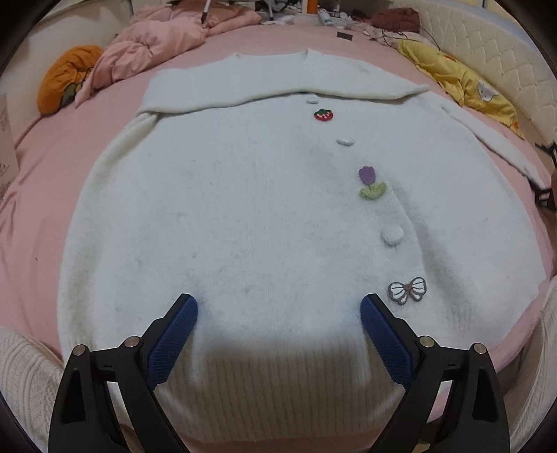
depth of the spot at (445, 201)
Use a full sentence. The camera is separated from the spot at (445, 201) by 14.8 cm.
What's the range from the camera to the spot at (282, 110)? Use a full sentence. The spot at (282, 110) has a depth from the camera of 20.2 cm.
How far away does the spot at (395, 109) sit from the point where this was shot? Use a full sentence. Relative to the camera, the spot at (395, 109) sits at a depth of 22.6 cm.
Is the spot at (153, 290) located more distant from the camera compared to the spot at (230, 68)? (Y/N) N
